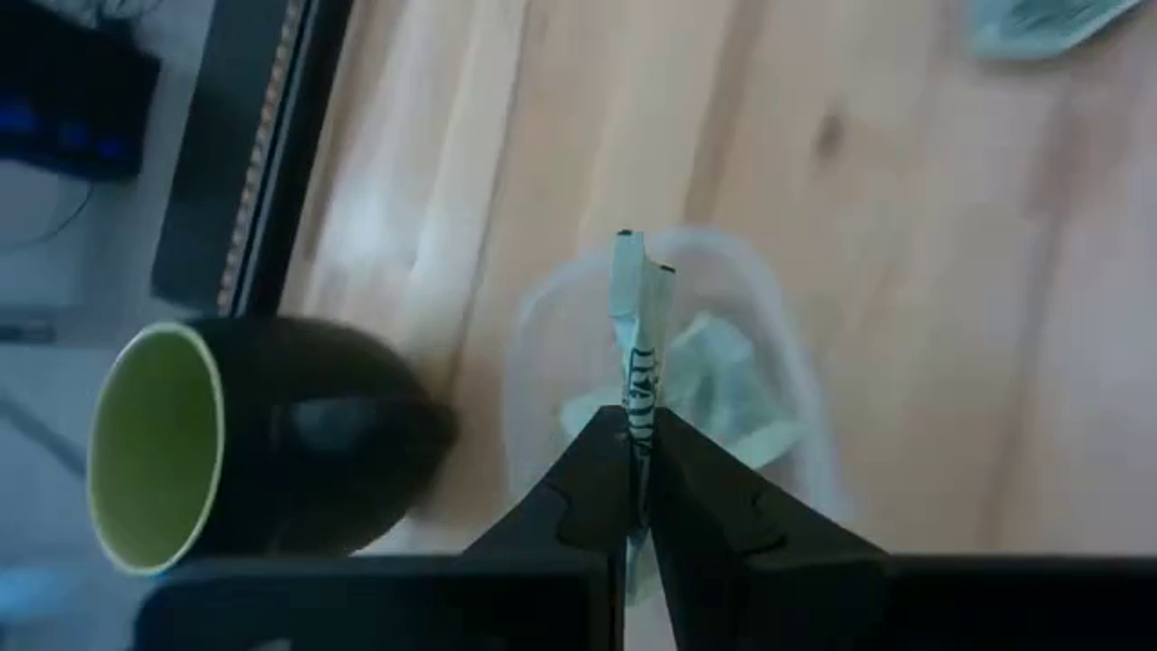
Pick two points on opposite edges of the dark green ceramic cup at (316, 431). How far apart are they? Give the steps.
Real span ≈ 13.4 cm
Edge pixels: (89, 456), (450, 417)
Span in pixels = √((450 - 89)² + (456 - 417)²) = 363 px
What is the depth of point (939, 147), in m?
0.188
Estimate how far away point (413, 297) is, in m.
0.290
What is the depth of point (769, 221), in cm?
21.2
